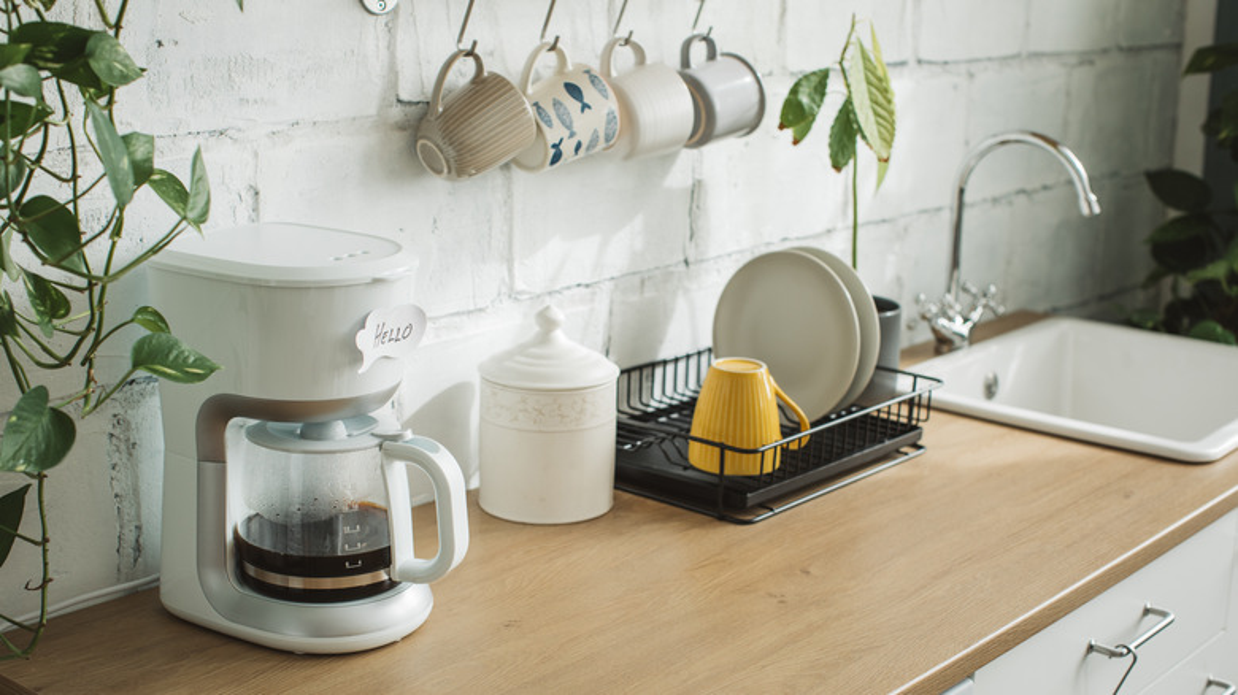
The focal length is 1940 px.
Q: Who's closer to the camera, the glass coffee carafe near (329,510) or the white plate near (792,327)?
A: Between the glass coffee carafe near (329,510) and the white plate near (792,327), the lens is nearest to the glass coffee carafe.
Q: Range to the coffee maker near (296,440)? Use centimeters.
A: The coffee maker near (296,440) sits 144.5 centimeters from the camera.
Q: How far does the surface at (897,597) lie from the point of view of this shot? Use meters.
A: The distance from the camera to the surface at (897,597) is 1.566 meters.
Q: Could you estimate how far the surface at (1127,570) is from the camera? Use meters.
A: The surface at (1127,570) has a depth from the camera of 1.659 meters.
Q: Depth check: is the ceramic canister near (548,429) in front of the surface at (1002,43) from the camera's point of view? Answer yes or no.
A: Yes
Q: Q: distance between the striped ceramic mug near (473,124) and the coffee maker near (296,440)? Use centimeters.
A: The coffee maker near (296,440) lies at a distance from the striped ceramic mug near (473,124) of about 34.7 centimeters.
